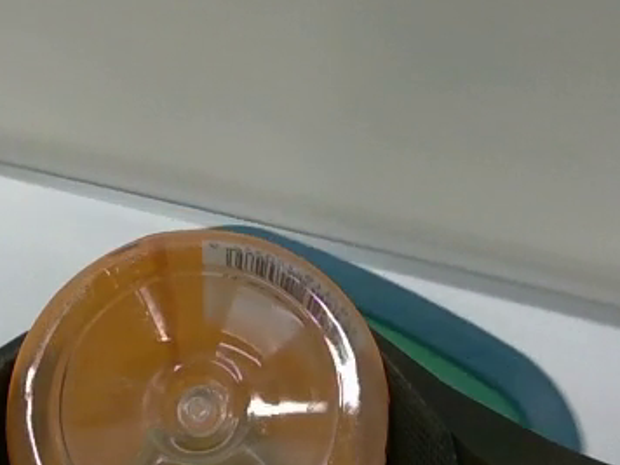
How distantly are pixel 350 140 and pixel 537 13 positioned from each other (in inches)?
6.83

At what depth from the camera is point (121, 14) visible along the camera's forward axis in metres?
0.523

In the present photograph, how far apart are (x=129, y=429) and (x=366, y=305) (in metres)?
0.217

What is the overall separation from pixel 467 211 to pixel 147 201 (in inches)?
12.29

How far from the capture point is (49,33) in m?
0.555

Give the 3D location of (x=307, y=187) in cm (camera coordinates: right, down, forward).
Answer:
(-0.4, -4.1, 62.8)

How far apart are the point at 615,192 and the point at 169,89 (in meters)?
0.363

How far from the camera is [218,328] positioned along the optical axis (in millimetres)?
113

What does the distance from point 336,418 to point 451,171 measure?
19.13 inches

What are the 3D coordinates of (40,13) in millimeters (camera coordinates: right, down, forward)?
(-219, -179, 539)

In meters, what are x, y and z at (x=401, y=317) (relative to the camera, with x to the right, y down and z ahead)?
(0.040, 0.039, 0.313)

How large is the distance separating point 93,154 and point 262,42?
238mm

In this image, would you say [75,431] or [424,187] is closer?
[75,431]

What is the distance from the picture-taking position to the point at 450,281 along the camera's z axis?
0.660m

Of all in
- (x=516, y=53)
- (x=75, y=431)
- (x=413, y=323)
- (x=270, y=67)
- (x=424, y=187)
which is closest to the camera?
(x=75, y=431)

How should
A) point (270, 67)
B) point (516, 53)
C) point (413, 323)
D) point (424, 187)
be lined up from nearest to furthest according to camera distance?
point (413, 323) → point (516, 53) → point (270, 67) → point (424, 187)

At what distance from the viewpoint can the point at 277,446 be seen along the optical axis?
0.105 meters

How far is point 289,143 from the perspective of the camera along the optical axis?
590 mm

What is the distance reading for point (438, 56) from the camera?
1.618ft

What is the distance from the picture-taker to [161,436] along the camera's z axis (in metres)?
0.105

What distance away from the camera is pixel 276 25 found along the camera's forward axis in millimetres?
502

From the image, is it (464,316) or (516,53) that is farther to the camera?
(464,316)

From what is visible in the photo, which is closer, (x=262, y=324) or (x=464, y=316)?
(x=262, y=324)
